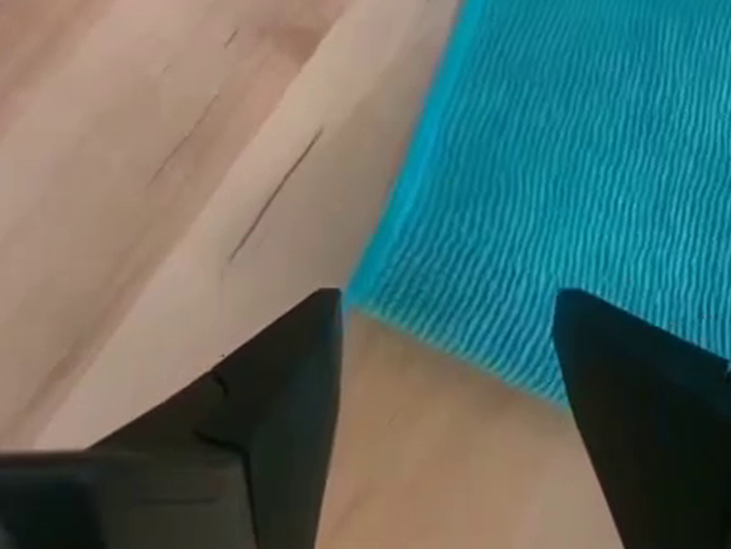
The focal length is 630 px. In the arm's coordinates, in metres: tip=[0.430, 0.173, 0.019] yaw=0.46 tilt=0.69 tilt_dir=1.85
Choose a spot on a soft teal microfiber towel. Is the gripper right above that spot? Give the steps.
Soft teal microfiber towel: at (718, 144)
Going straight down, the gripper lands at: (437, 332)
Offset right in the image ≈ 0.072 m
Offset up in the image ≈ 0.048 m
Image right, in the arm's axes = (cos(yaw), sin(yaw)) = (cos(0.46), sin(0.46)) = (0.896, 0.444)
Image up, in the arm's axes = (-sin(yaw), cos(yaw)) = (-0.444, 0.896)
Move = offset right × image right + offset up × image up = 0.072 × (0.896, 0.444) + 0.048 × (-0.444, 0.896) = (0.043, 0.075) m
Goal = tip + move = (0.430, 0.173) + (0.043, 0.075) = (0.473, 0.248) m
Distance to move = √(0.043² + 0.075²) = 0.086 m
Lined up (within 0.02 m)? 0.086 ≥ 0.02, so no
